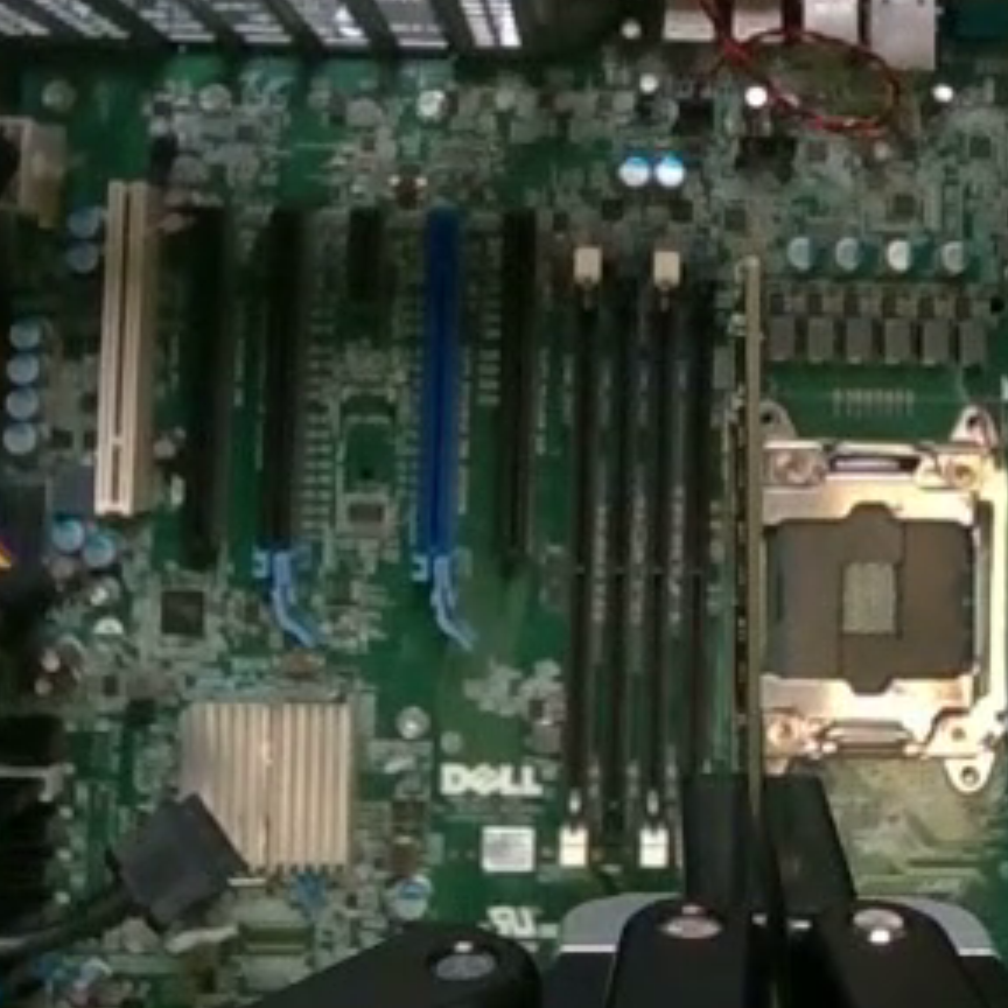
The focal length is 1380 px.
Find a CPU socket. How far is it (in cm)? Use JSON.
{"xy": [883, 530], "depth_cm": 37.0}
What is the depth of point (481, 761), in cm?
36.5
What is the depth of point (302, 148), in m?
0.37
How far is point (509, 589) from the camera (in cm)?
36.8
